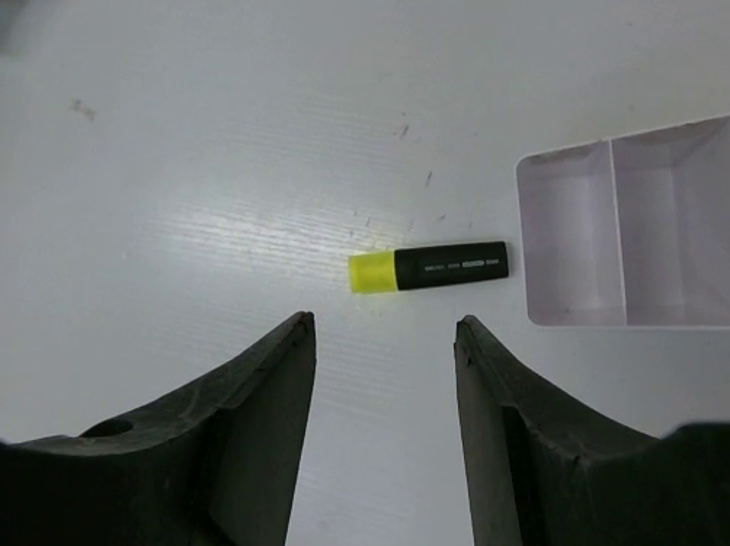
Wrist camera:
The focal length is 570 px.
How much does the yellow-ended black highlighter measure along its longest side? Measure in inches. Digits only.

4.1

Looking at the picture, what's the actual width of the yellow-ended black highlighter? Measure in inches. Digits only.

1.0

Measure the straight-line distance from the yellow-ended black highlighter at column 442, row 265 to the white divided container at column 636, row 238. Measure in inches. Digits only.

4.8

